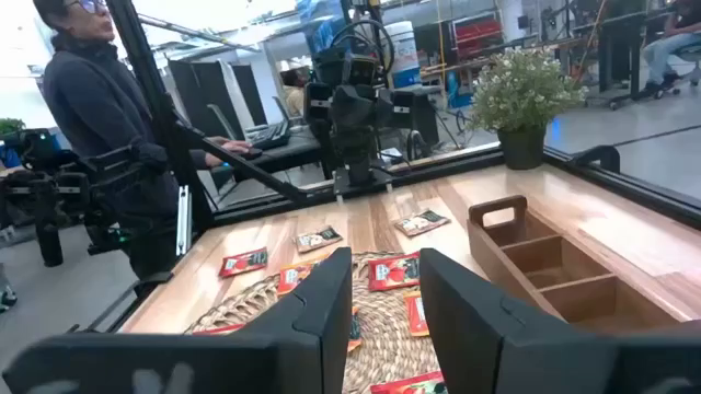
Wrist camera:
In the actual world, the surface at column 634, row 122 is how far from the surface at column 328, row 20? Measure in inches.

148.7 inches

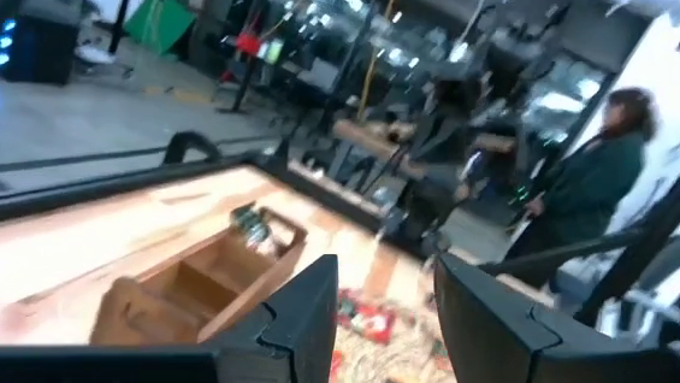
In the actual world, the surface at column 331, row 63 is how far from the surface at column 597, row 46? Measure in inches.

105.9 inches

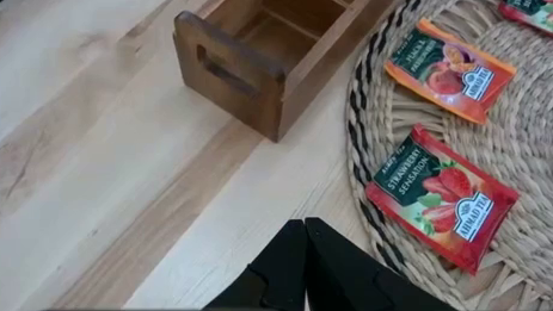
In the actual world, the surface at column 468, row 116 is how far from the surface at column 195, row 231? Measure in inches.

7.5 inches

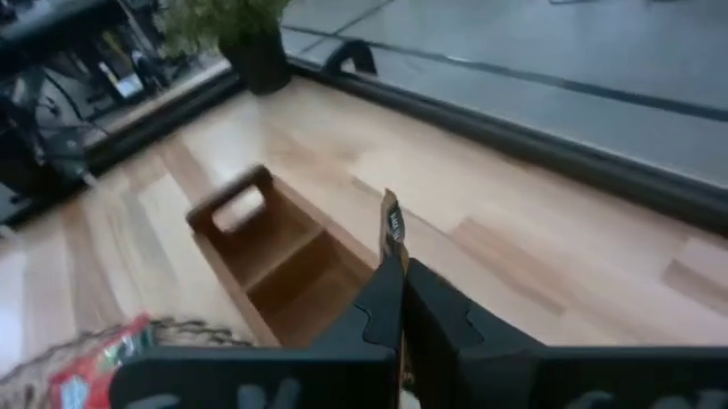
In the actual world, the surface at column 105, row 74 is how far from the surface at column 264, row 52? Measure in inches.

119.8 inches

